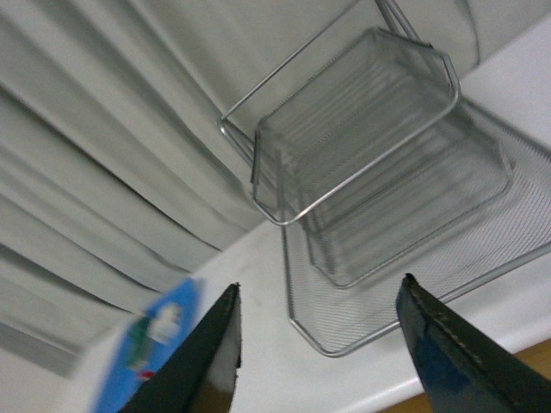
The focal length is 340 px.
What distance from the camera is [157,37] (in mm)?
551

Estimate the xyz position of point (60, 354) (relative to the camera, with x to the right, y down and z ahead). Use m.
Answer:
(-0.635, 0.423, 1.001)

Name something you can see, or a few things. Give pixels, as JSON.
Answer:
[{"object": "rack", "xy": [370, 163]}]

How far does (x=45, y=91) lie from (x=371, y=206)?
0.59 meters

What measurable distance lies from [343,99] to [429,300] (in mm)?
607

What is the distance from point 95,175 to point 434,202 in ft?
2.05

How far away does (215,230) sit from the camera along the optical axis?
2.609ft

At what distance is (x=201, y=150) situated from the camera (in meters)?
0.68

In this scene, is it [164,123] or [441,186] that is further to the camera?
[164,123]

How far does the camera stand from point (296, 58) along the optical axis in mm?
593

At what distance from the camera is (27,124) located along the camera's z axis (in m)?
0.61

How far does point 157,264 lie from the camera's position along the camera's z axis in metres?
0.83

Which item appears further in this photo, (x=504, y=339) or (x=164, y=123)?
(x=164, y=123)

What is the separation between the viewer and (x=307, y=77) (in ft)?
2.00

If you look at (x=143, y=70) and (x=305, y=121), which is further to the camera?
(x=305, y=121)

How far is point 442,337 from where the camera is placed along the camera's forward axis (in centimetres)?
7.6

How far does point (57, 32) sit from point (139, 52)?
0.12 meters

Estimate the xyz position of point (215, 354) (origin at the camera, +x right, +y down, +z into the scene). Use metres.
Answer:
(-0.013, 0.030, 0.071)
